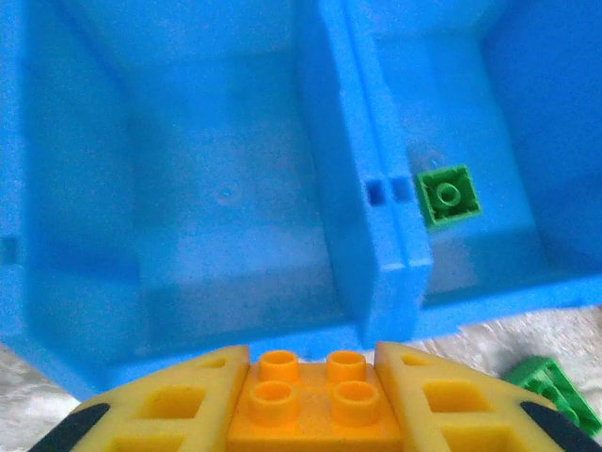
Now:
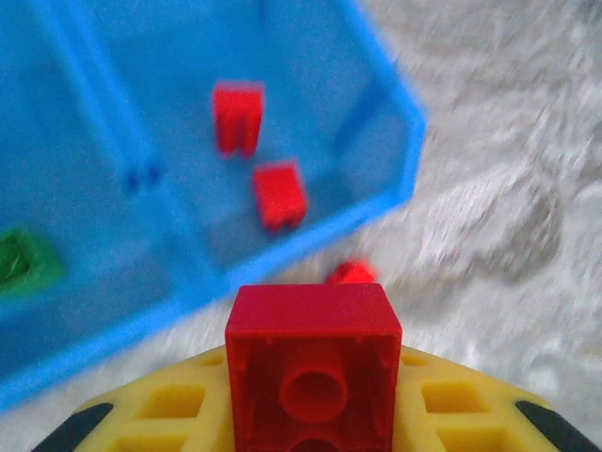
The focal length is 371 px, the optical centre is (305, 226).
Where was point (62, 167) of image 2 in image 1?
[453, 125]
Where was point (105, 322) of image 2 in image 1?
[474, 281]
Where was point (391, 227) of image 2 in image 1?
out of view
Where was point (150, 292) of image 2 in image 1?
[519, 266]
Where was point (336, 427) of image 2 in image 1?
on the gripper
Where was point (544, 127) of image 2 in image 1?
out of view
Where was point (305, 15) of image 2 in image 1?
out of view
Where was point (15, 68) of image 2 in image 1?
[431, 29]
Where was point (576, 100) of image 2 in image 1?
out of view
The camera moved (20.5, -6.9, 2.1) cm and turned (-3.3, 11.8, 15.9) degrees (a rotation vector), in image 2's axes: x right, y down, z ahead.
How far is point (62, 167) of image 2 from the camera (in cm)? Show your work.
Match in image 1: (453, 125)
Lens distortion: small
With the camera's turn undone = (453, 125) rotated by (3.3, -11.8, -15.9) degrees = (339, 82)
Disparity in x = 339 - 62 = 277 px
Pixels from centre = 339 - 305 = 34 px
Depth = (focal length * move right - pixels from centre * move ahead) / disparity = (371 * 20.5 - 34 * 2.1) / 277 = (7605.5 - 71.4) / 277 = 7534.1 / 277 = 27.2 cm
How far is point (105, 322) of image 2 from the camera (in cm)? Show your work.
Match in image 1: (474, 281)
Lens distortion: small
With the camera's turn undone = (474, 281) rotated by (3.3, -11.8, -15.9) degrees = (394, 222)
Disparity in x = 394 - 105 = 289 px
Pixels from centre = 394 - 305 = 89 px
Depth = (focal length * move right - pixels from centre * move ahead) / disparity = (371 * 20.5 - 89 * 2.1) / 289 = (7605.5 - 186.9) / 289 = 7418.6 / 289 = 25.7 cm
